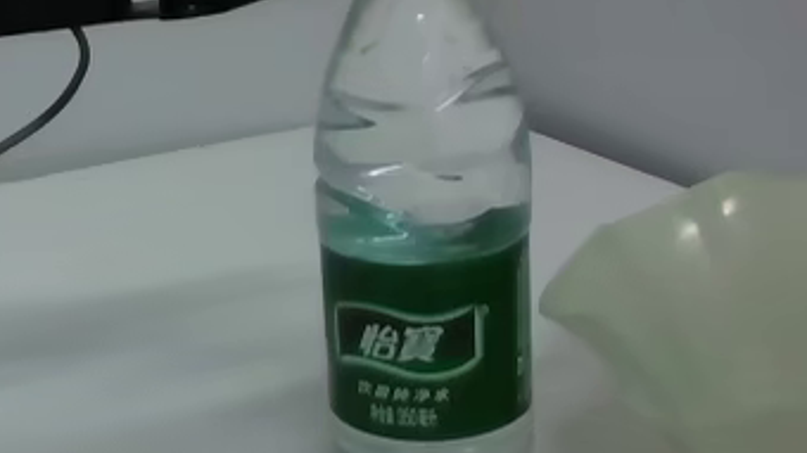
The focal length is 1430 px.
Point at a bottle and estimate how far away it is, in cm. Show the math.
Location: (423, 145)
Endpoints: (321, 244), (525, 244)
Size in pixels = 525 − 321 = 204 px
Real size ≈ 5.5 cm
Distance = focal length × real size ÷ size in pixels = 1430 × 5.5 ÷ 204 = 38.6 cm
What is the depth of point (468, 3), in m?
0.378
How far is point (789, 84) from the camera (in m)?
0.607
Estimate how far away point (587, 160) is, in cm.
72.8
